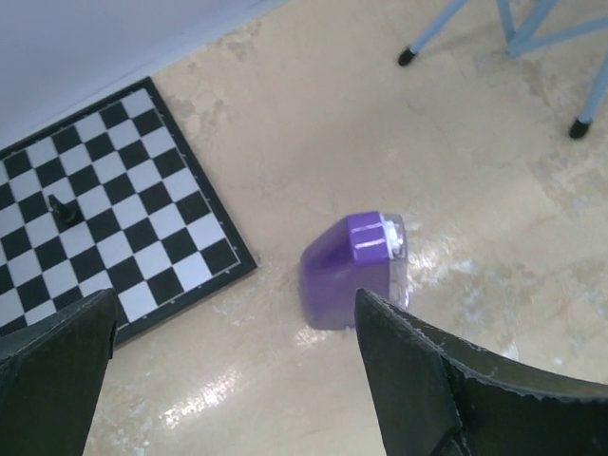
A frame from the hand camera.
Prompt: If the checkerboard at pixel 156,247 were pushed directly away from the centre of the photo, which way would it move in the image, left or right?
Response: left

Prompt: With x growing to the right, is centre_x minus the checkerboard at pixel 156,247's x greater than zero?
Response: yes

